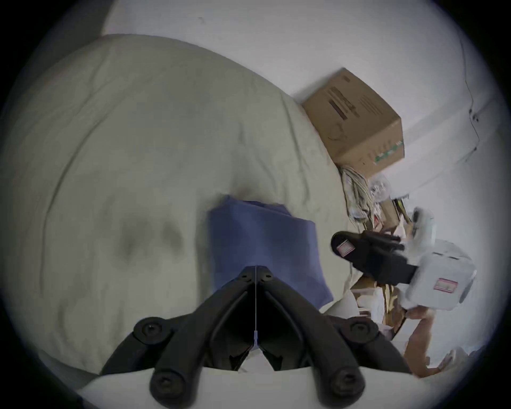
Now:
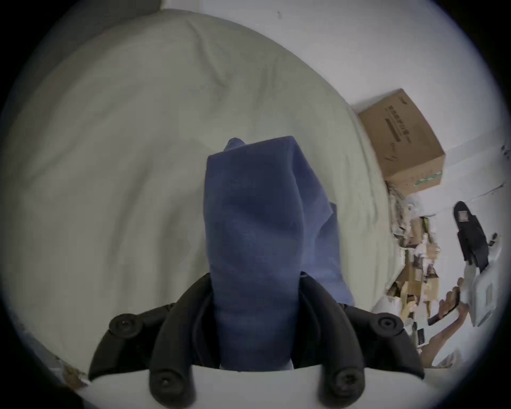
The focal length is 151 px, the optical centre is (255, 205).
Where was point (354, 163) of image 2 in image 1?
[263, 135]
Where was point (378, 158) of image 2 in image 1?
[325, 141]
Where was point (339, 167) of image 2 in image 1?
[219, 135]
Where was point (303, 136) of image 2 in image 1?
[161, 111]
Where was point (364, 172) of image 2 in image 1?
[285, 146]
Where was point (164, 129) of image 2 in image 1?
out of view
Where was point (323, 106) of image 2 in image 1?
[227, 88]
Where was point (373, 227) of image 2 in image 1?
[300, 205]
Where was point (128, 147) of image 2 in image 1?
out of view
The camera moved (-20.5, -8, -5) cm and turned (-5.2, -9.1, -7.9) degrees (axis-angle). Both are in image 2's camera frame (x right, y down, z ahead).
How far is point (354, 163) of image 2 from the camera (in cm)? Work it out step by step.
Match in image 1: (263, 135)
Lens distortion: too large to triangulate
Depth by eye ~ 39.8 cm
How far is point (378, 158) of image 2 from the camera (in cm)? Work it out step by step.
Match in image 1: (325, 141)
Lens distortion: too large to triangulate
Depth by eye ~ 76.0 cm
